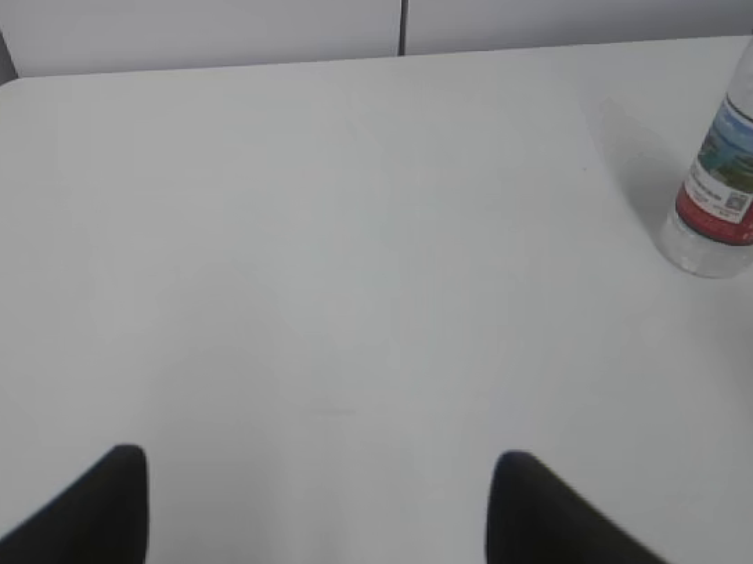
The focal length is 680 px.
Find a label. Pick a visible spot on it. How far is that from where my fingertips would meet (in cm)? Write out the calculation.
Where the fingertips would meet: at (326, 501), depth ≈ 12.0 cm
Label: at (716, 199), depth ≈ 41.3 cm
Ahead = object depth − fingertip depth = 41.3 − 12.0 = 29.3 cm
Right of the fingertips ≈ 24.1 cm
Down from the fingertips ≈ -9.6 cm
Distance = √(ahead² + right² + down²) = √(29.3² + 24.1² + (-9.6)²) = 39.1 cm
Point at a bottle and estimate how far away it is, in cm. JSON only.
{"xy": [706, 237], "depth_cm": 43.1}
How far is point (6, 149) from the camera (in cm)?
59.9
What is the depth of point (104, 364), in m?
0.431
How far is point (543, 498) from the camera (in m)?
0.099
